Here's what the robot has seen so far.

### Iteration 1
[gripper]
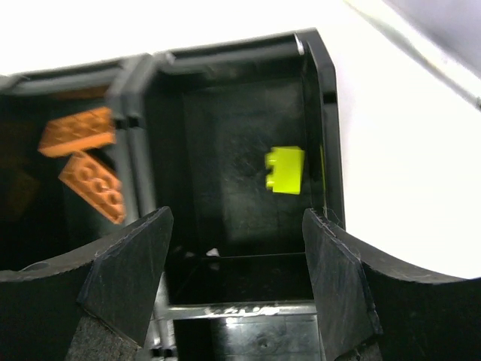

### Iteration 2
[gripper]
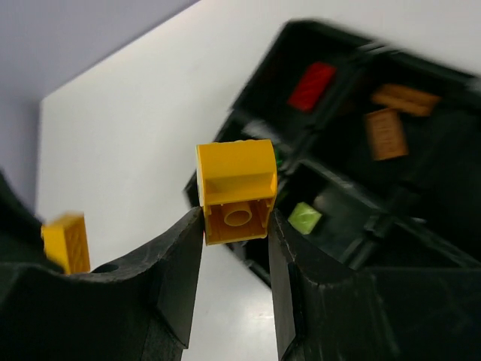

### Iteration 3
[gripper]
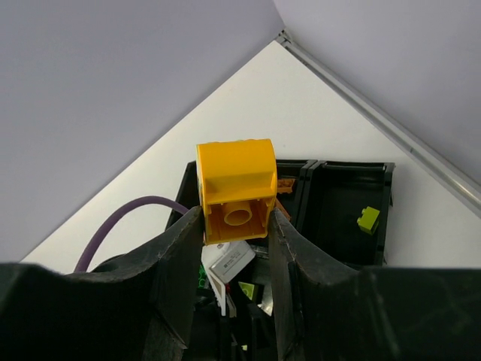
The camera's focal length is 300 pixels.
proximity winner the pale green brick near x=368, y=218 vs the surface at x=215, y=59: the pale green brick near x=368, y=218
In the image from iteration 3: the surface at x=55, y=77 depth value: 566 mm
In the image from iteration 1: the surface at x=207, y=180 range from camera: 247 mm
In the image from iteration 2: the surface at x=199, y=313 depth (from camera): 481 mm
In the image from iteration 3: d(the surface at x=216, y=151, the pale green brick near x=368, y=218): 360 mm
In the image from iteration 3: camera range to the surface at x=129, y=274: 67 mm
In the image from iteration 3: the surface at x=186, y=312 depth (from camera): 107 mm
